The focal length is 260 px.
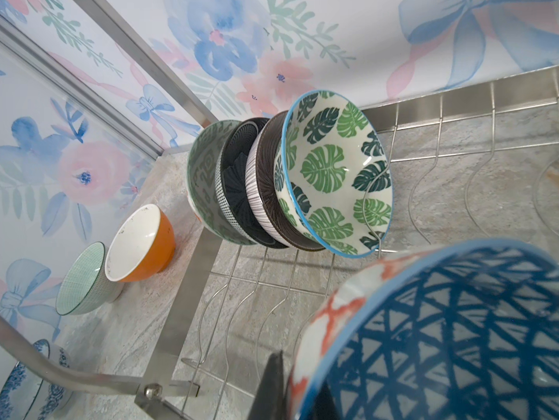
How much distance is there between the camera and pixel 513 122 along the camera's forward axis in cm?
23.3

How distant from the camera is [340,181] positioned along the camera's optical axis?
25.2 centimetres

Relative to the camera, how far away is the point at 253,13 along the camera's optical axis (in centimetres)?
33.2

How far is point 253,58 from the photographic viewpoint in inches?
15.12

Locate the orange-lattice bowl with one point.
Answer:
[446,350]

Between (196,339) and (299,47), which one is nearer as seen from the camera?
(196,339)

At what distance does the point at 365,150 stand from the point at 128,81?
50.1 cm

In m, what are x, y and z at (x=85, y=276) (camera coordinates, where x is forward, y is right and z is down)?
(0.482, -0.341, 0.111)

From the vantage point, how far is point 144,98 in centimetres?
55.8

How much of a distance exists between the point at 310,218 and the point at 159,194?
43.7 centimetres

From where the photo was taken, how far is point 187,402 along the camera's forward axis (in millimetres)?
283

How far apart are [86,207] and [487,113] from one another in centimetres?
72.8

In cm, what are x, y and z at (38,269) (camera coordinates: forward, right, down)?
(54.9, -47.9, 11.3)

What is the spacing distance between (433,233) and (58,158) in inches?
27.62

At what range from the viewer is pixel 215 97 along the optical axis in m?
0.480

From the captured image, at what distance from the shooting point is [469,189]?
22.7cm

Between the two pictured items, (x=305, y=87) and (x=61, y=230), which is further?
(x=61, y=230)

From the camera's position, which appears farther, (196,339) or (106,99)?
(106,99)
